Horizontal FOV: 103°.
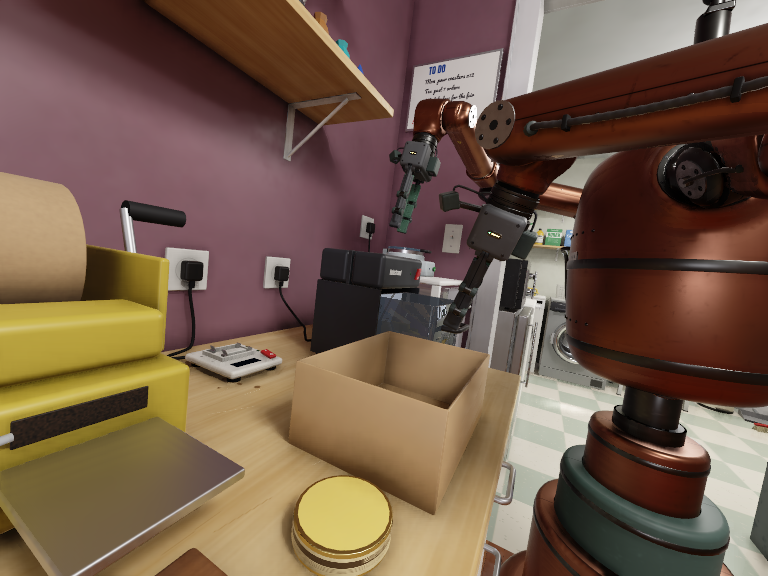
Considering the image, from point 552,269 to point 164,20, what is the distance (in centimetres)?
409.5

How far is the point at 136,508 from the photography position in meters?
0.19

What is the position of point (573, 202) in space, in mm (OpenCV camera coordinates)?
(555, -250, 905)

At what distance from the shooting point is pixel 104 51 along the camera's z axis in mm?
476

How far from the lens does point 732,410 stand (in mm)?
2905

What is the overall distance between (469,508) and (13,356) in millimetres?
390

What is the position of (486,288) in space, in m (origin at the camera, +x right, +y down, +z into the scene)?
(0.390, 0.002, 1.175)

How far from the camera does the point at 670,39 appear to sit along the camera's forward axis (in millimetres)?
1808

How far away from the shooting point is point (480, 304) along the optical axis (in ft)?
3.89

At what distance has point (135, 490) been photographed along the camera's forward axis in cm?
20.0

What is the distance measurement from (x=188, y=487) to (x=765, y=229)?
2.612 ft

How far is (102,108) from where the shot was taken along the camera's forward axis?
48.4 cm

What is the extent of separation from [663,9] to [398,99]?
5.224 feet

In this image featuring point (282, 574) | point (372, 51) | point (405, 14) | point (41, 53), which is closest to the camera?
point (282, 574)

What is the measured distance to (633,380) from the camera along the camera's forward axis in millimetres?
580

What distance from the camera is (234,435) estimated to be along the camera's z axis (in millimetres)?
364

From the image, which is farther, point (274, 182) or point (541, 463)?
point (541, 463)

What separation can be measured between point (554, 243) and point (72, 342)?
4.10 metres

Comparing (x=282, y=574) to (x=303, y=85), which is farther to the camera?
(x=303, y=85)

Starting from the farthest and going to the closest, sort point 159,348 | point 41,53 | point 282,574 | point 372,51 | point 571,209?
point 372,51
point 571,209
point 41,53
point 159,348
point 282,574

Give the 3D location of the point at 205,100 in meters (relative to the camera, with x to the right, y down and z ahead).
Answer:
(-0.357, -0.375, 0.617)

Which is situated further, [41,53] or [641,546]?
[641,546]

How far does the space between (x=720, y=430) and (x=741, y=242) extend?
3215mm
